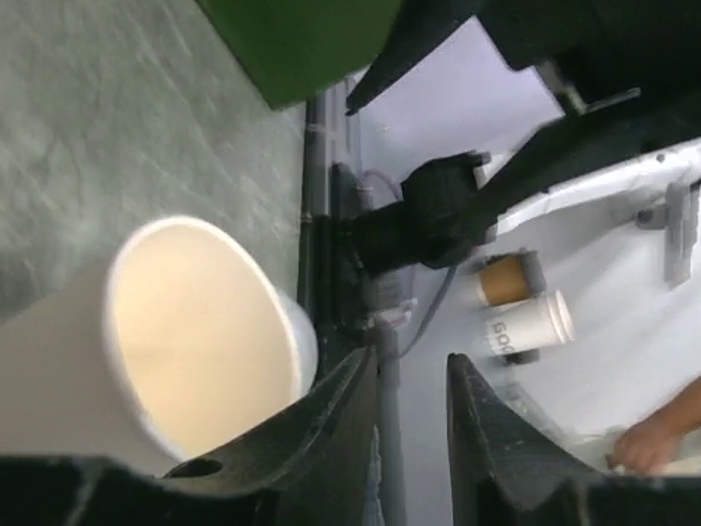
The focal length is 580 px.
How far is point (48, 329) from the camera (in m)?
0.172
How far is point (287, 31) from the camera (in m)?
0.474
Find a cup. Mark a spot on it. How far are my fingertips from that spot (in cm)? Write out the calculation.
Where the fingertips would meet: at (410, 364), depth: about 14.9 cm
Cup: at (532, 324), depth: about 91.0 cm
Forward = object depth - fingertip depth = 91.0 - 14.9 = 76.1 cm
Right of the fingertips: about 16.1 cm
Down from the fingertips: about 2.9 cm
Distance = sqrt(forward^2 + right^2 + down^2) = sqrt(76.1^2 + 16.1^2 + 2.9^2) = 77.8 cm
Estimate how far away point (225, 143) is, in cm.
43.6
